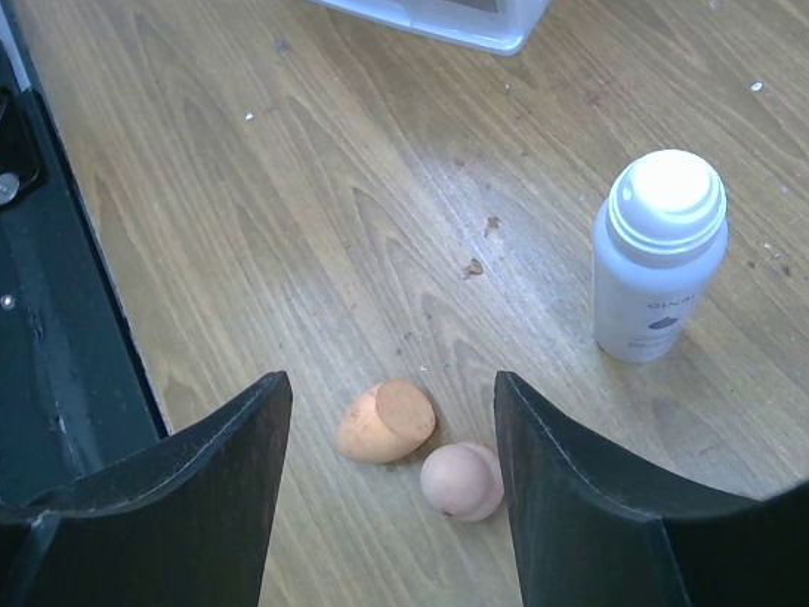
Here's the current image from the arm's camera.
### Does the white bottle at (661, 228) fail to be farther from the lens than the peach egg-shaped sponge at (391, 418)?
yes

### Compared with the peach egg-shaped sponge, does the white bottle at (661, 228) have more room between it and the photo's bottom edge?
yes

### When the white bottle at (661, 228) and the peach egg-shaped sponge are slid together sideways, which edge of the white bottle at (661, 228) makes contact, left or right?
left

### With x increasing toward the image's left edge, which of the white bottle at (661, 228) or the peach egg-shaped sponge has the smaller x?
the white bottle

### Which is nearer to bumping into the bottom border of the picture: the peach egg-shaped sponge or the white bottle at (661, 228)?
the peach egg-shaped sponge

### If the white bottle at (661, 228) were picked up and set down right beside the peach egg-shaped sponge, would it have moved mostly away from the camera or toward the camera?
away from the camera

